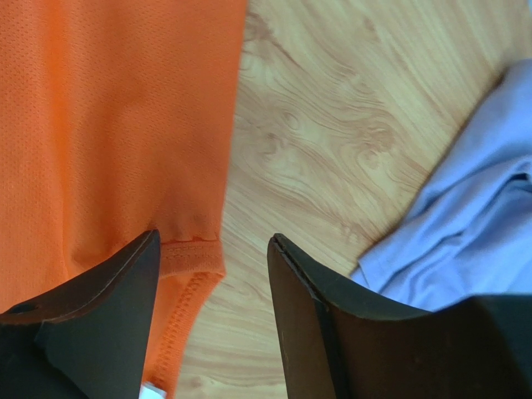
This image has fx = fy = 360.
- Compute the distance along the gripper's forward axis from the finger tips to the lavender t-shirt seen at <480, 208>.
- 7.2 centimeters more.
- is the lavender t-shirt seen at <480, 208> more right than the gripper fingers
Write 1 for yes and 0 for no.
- 1
